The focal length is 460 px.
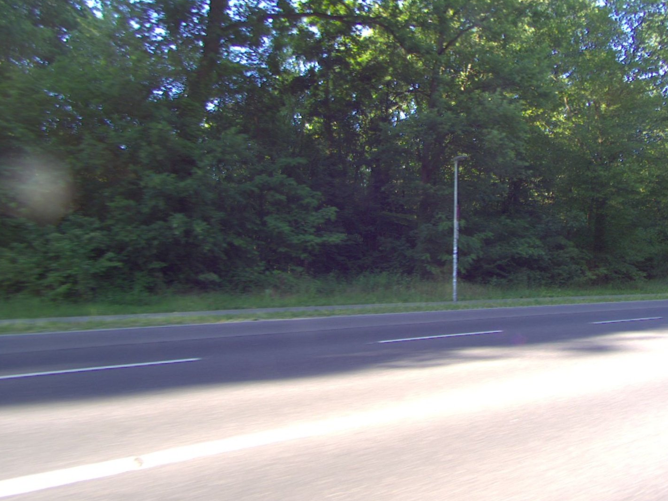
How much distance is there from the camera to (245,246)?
17477 mm

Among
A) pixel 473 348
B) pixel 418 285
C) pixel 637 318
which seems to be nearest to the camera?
pixel 473 348

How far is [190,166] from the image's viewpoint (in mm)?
16234

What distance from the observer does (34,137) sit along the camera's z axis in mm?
15640

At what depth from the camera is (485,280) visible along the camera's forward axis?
2066cm

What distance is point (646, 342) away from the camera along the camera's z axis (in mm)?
7753

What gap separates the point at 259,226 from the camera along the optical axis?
18116mm

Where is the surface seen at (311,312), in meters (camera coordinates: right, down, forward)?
(-0.51, 1.39, 10.76)

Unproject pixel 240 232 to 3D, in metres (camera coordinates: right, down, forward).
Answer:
(-3.50, -0.64, 17.39)

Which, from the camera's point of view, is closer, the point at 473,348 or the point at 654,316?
the point at 473,348

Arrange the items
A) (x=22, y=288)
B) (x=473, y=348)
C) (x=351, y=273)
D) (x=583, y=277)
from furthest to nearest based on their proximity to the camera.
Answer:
(x=583, y=277) > (x=351, y=273) > (x=22, y=288) > (x=473, y=348)

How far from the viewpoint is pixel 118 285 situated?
14.2 metres

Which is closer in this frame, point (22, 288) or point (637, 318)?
point (637, 318)

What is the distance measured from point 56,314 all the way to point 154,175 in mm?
4400

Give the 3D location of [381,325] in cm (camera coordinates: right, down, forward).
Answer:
(96, 142, 915)

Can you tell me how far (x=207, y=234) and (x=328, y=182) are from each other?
912 centimetres

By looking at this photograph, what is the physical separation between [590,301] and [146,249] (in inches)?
551

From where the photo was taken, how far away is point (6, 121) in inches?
572

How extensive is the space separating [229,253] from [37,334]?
31.0ft

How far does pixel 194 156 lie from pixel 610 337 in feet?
40.7

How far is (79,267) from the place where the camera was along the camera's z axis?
1306cm

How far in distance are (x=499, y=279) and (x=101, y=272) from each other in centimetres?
1635

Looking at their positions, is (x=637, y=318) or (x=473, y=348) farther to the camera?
(x=637, y=318)
